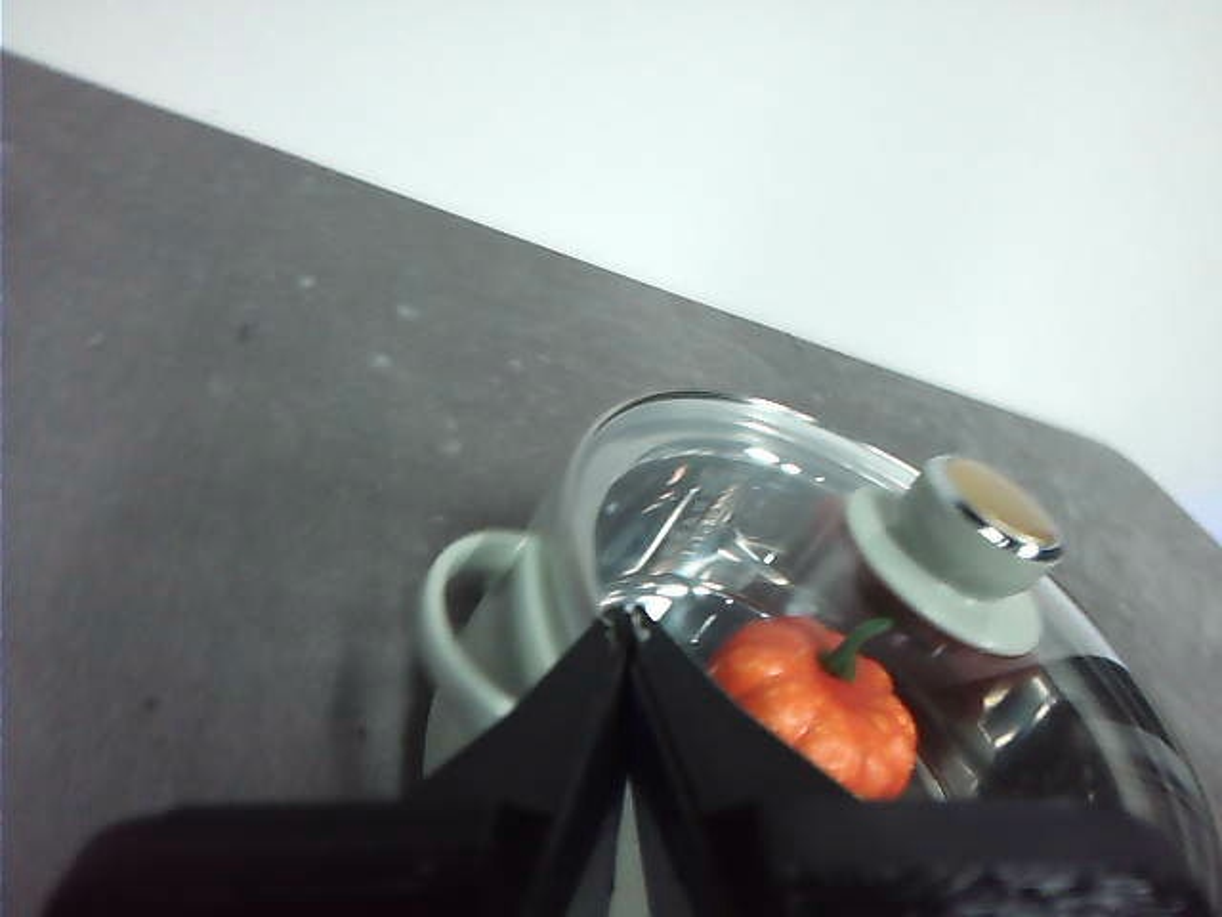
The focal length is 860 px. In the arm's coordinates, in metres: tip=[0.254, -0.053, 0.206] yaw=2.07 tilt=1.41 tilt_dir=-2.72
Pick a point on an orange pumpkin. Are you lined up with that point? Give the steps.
Orange pumpkin: at (821, 705)
Spot straight below the gripper: below the image
Offset right in the image ≈ 0.117 m
Offset up in the image ≈ 0.110 m
Image right, in the arm's axes = (cos(yaw), sin(yaw)) = (cos(2.07), sin(2.07)) = (-0.479, 0.878)
Image up, in the arm's axes = (-sin(yaw), cos(yaw)) = (-0.878, -0.479)
Move = offset right * image right + offset up * image up = 0.117 * (-0.479, 0.878) + 0.110 * (-0.878, -0.479) = (-0.153, 0.050) m
Target = tip + move = (0.254, -0.053) + (-0.153, 0.050) = (0.101, -0.003) m
Length of the move = sqrt((-0.153)^2 + 0.050^2) = 0.161 m
Lined up (within 0.02 m)? 0.161 >= 0.02, so no
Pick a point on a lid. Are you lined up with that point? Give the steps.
Lid: at (764, 518)
Spot straight below the gripper: below the image
Offset right in the image ≈ 0.110 m
Offset up in the image ≈ 0.214 m
Image right, in the arm's axes = (cos(yaw), sin(yaw)) = (cos(2.07), sin(2.07)) = (-0.479, 0.878)
Image up, in the arm's axes = (-sin(yaw), cos(yaw)) = (-0.878, -0.479)
Move = offset right * image right + offset up * image up = 0.110 * (-0.479, 0.878) + 0.214 * (-0.878, -0.479) = (-0.241, -0.006) m
Target = tip + move = (0.254, -0.053) + (-0.241, -0.006) = (0.013, -0.059) m
Length of the move = sqrt((-0.241)^2 + (-0.006)^2) = 0.241 m
Lined up (within 0.02 m)? 0.241 >= 0.02, so no
